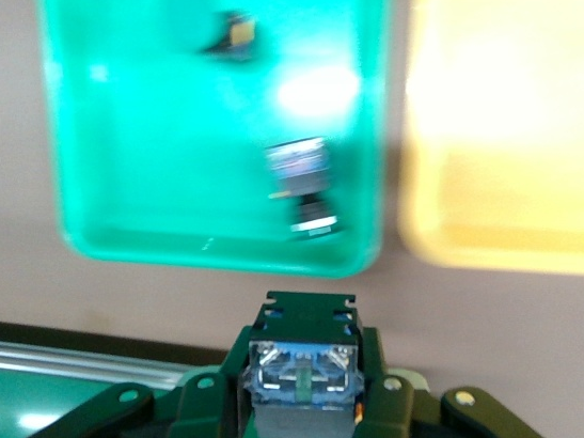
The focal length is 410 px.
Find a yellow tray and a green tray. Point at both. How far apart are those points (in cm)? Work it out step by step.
Yellow tray: at (542, 136), depth ≈ 30.4 cm
Green tray: at (164, 125), depth ≈ 33.1 cm
Difference across the image ≈ 29.1 cm
Depth difference = 33.1 - 30.4 = 2.7 cm
Total distance = √(difference across the image² + depth difference²) = √(29.1² + 2.7²) = 29.2 cm
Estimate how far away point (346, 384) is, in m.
0.123
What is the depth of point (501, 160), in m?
0.311
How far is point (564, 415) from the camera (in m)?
0.345
